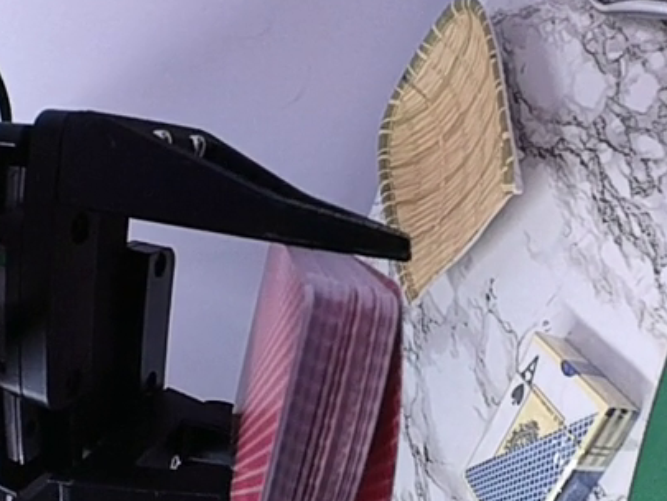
Estimate, in the real 3D scene, the distance from the spot at pixel [415, 386] to the spot at pixel [325, 394]. (in centimetres) Round it.
=> 33
Which is the closer of the two, the spot at pixel [325, 394] or the spot at pixel [575, 406]?
=> spot at pixel [325, 394]
Which is more close to camera, the spot at pixel [307, 482] or the spot at pixel [415, 386]?
=> spot at pixel [307, 482]
Could you estimate how far the spot at pixel [297, 379] is from the camera? (in centimetres) Round it.
=> 9
